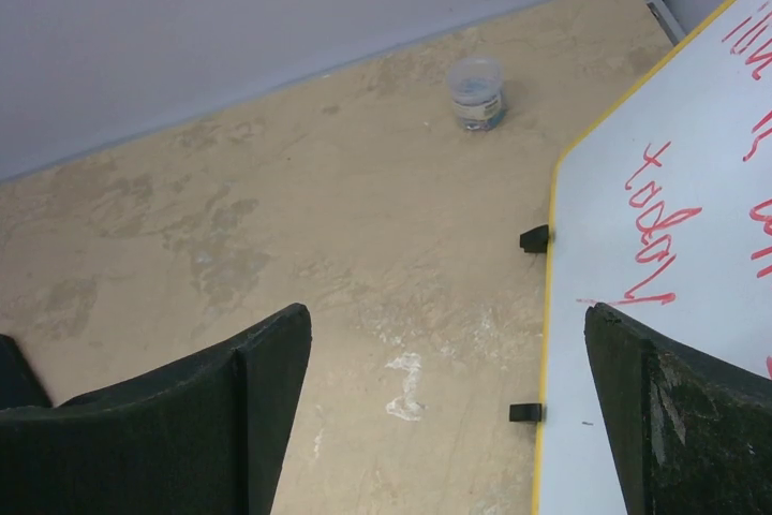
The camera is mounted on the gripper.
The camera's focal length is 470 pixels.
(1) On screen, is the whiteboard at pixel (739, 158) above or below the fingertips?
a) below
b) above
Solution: b) above
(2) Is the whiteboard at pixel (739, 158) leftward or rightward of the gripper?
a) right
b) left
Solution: a) right
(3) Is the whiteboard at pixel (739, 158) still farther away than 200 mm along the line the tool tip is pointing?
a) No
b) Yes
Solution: a) No
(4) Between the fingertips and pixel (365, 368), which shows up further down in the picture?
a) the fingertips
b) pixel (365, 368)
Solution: b) pixel (365, 368)
